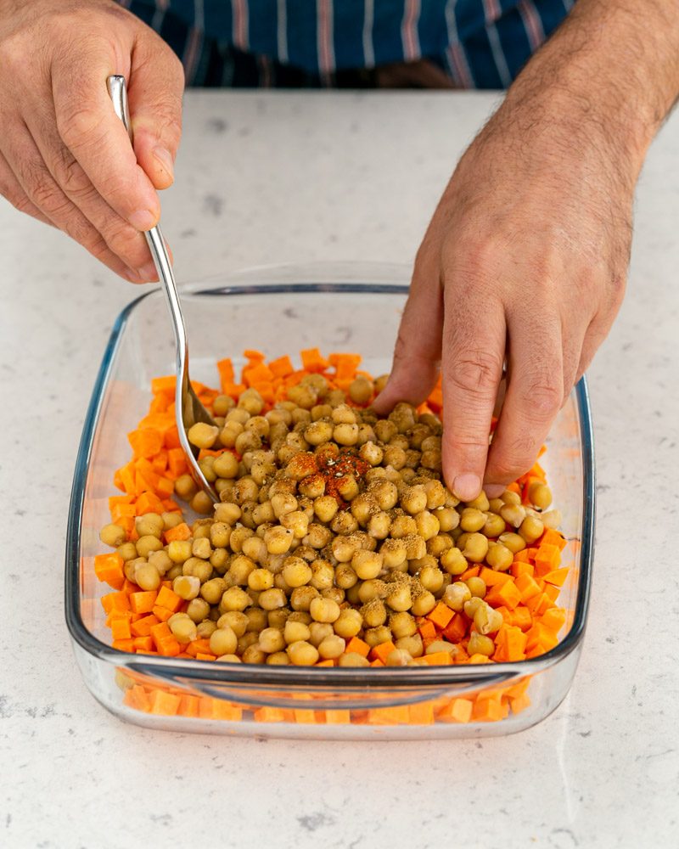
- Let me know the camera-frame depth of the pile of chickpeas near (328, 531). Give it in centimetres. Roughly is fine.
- Roughly 63 cm
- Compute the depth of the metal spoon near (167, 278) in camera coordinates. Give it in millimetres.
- Roughly 637 mm
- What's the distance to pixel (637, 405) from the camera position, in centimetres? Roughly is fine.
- Roughly 76 cm
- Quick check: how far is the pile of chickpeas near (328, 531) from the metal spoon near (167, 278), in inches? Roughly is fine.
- Roughly 5 in
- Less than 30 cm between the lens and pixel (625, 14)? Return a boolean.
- False
